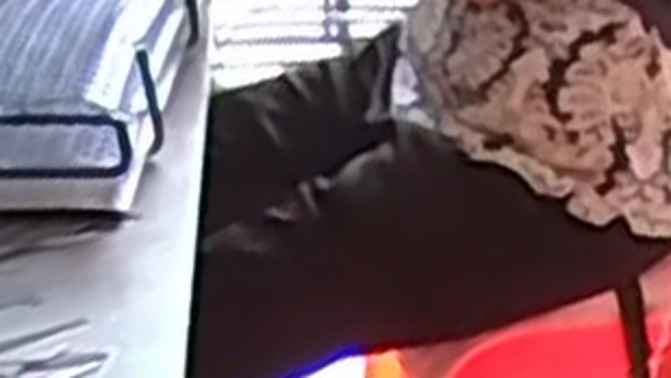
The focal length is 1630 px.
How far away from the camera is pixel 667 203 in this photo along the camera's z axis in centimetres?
119.7

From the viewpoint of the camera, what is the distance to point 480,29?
118.8cm

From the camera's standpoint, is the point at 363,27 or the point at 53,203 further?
the point at 363,27

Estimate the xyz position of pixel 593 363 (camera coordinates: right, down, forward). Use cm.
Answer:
(19.0, 12.9, 124.1)

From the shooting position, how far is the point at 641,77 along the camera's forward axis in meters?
1.152

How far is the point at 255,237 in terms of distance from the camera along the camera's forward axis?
1177mm

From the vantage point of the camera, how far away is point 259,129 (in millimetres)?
1387

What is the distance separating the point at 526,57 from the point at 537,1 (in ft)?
0.132

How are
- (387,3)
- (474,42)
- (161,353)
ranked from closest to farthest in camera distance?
(161,353)
(474,42)
(387,3)

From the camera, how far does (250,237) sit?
3.855 ft

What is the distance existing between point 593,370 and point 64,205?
0.428 m

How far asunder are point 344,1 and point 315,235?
169.7 cm

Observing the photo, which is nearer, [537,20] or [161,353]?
[161,353]

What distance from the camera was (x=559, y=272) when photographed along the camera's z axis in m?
1.187

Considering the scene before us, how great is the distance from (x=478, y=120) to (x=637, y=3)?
0.136 meters

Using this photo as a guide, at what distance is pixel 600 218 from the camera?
3.850 ft

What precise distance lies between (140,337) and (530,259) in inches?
14.10

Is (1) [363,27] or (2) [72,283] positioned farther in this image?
(1) [363,27]

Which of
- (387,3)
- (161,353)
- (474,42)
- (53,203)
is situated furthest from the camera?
(387,3)

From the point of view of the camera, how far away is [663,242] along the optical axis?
47.93 inches

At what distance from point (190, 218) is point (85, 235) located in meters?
0.079

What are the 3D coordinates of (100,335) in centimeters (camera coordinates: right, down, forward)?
(-13.1, 8.2, 90.8)

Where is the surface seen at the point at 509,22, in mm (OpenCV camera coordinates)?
(122, -117, 1170)
